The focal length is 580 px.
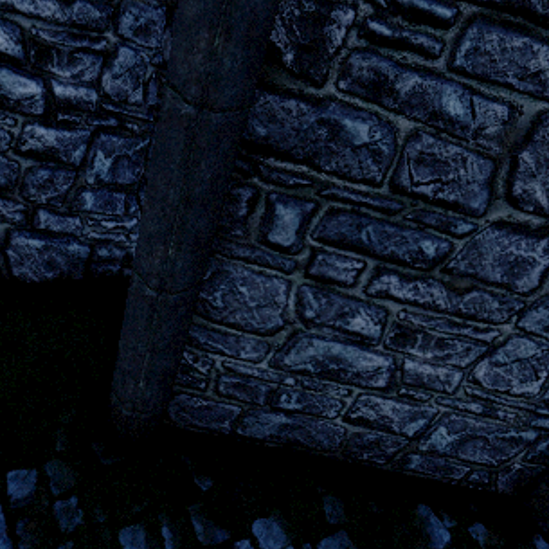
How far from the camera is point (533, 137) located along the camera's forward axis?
10.6 feet

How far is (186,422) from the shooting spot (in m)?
5.15

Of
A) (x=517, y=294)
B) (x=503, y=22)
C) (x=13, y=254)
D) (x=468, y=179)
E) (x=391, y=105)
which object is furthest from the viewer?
(x=13, y=254)

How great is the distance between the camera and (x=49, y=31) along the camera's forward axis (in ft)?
15.9

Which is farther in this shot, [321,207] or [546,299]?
[546,299]

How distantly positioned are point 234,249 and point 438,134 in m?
1.51

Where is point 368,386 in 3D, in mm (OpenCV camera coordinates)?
(789, 913, 4695)

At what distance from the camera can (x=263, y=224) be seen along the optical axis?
375cm

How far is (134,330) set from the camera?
4209 mm

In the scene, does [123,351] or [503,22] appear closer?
[503,22]

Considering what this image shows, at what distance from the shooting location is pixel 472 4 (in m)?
2.80

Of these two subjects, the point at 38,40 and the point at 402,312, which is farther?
the point at 38,40

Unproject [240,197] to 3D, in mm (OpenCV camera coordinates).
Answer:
(-197, -489, 3637)

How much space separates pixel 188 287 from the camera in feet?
12.9

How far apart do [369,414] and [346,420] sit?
21 cm

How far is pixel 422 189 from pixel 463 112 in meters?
0.54

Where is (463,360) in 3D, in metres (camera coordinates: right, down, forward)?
(1.50, 0.68, 4.44)

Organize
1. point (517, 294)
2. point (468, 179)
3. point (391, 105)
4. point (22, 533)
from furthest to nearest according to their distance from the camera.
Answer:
point (22, 533) > point (517, 294) > point (468, 179) > point (391, 105)

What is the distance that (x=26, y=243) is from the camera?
5.84 meters

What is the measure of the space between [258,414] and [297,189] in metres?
2.29

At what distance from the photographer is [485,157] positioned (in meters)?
3.32

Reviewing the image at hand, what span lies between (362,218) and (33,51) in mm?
3210

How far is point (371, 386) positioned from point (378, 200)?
1.78 m
